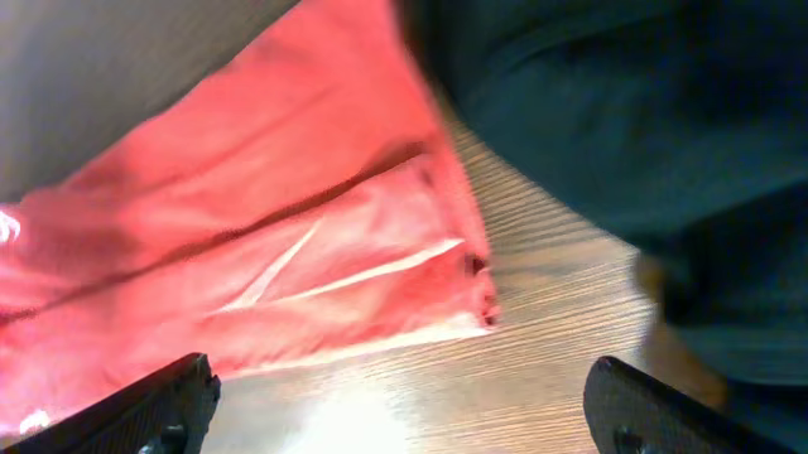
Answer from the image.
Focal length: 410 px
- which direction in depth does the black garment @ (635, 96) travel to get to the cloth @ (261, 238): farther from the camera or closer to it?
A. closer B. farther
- B
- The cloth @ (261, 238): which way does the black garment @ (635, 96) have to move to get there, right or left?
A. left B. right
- A
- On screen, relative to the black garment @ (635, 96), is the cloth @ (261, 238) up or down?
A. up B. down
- B
